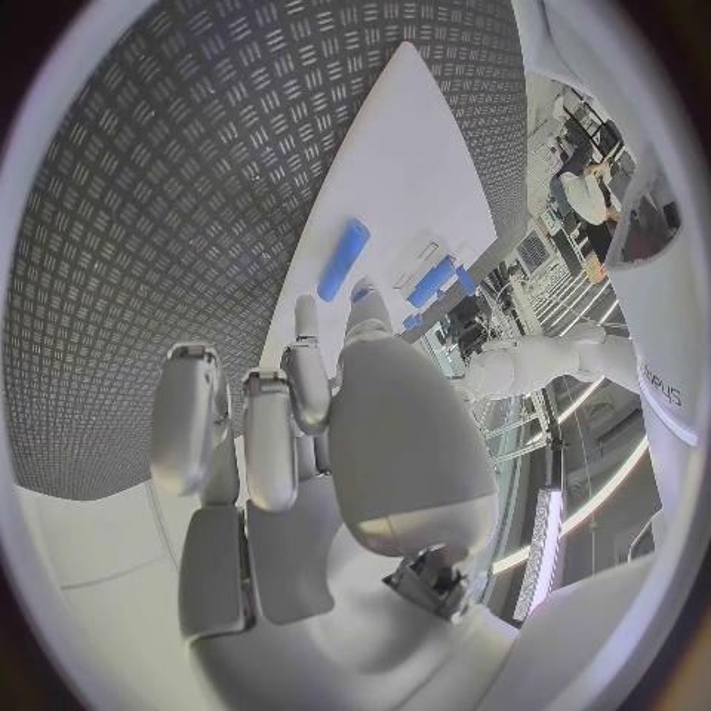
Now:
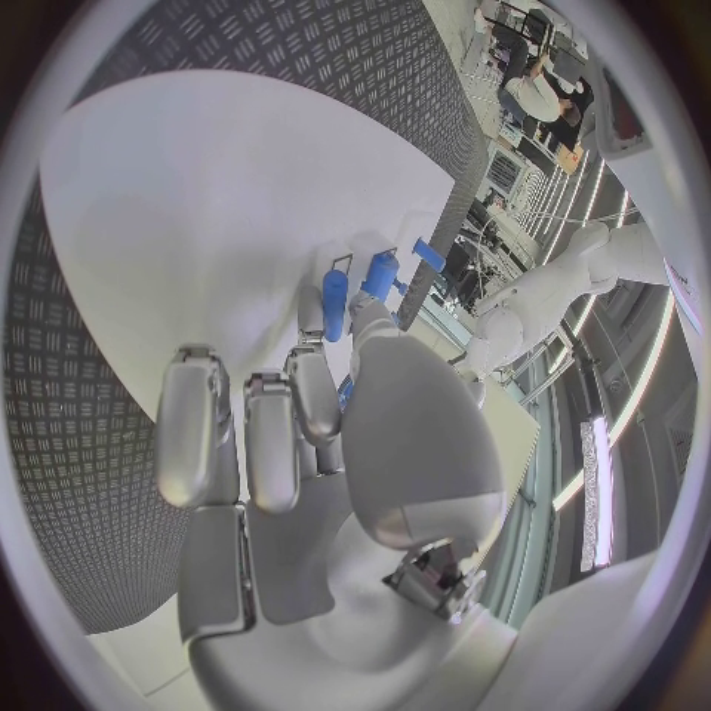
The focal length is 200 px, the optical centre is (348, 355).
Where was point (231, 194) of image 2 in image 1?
[419, 167]
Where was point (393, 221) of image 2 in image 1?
[456, 240]
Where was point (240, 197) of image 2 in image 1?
[420, 172]
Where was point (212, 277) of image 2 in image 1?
[387, 198]
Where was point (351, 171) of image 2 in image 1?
[456, 196]
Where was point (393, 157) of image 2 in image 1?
[474, 201]
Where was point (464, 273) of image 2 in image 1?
[471, 322]
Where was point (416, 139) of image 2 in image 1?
[489, 197]
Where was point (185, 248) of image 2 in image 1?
[392, 172]
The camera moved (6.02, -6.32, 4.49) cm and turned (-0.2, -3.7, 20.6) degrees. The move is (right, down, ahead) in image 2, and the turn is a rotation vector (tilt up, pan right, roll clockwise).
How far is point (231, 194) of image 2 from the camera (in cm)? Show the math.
Match in image 1: (419, 167)
Lens distortion: too large to triangulate
Depth: about 6.0 cm
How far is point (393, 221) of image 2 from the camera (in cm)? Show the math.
Match in image 1: (456, 240)
Lens distortion: too large to triangulate
Depth: about 16.8 cm
